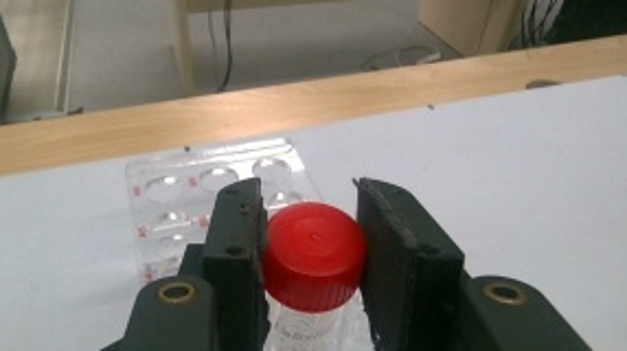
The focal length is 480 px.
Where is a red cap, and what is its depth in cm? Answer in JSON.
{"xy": [316, 248], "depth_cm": 9.2}
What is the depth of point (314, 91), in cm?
43.9
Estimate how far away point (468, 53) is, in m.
1.808
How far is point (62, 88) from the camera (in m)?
1.746
